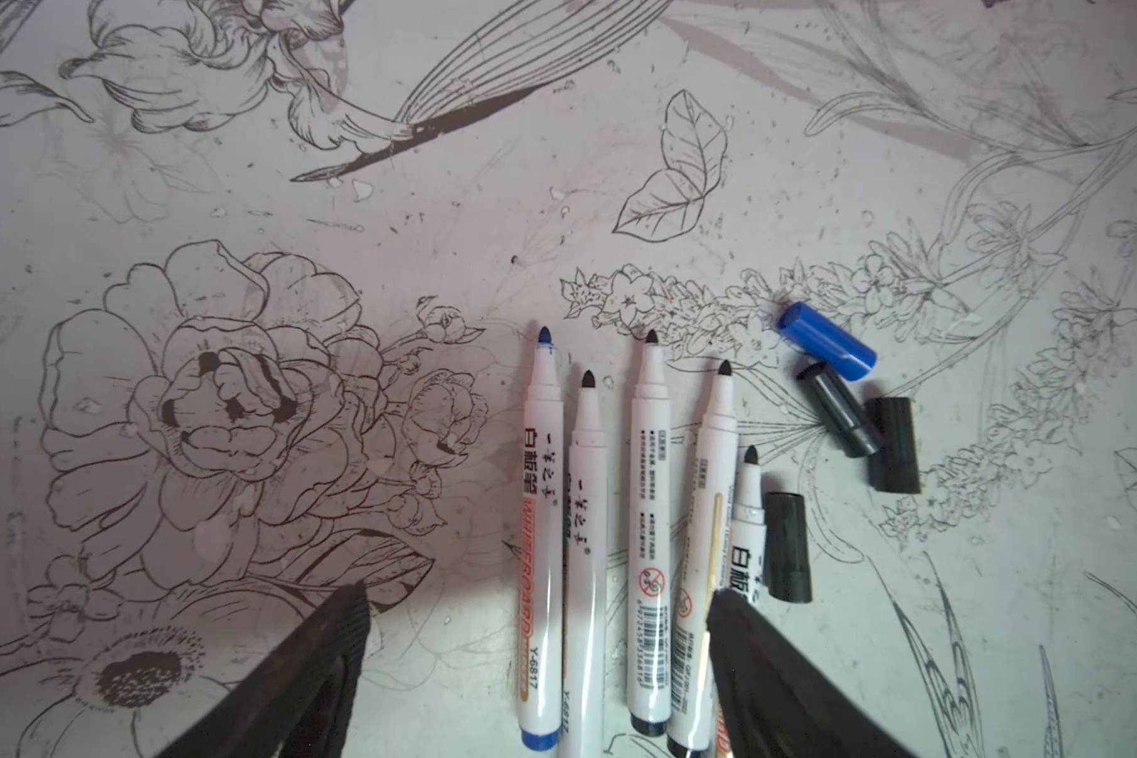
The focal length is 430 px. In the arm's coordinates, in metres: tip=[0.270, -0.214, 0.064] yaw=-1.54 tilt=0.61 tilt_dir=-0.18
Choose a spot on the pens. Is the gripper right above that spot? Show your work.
Pens: pixel (649, 525)
Going straight down, the gripper lands at: (508, 547)
Gap right in the image ≈ 0.046 m
Gap up in the image ≈ 0.008 m
Image right, in the arm's axes = (cos(yaw), sin(yaw)) = (cos(-1.54), sin(-1.54)) = (0.031, -1.000)
Image up, in the arm's axes = (-sin(yaw), cos(yaw)) = (1.000, 0.031)
Move = gap right × image right + gap up × image up = 0.046 × (0.031, -1.000) + 0.008 × (1.000, 0.031) = (0.009, -0.046) m
Target = tip + move = (0.270, -0.214) + (0.009, -0.046) = (0.279, -0.260) m
Length of the move = √(0.009² + (-0.046)²) = 0.047 m
Lined up (within 0.02 m)? 0.047 ≥ 0.02, so no
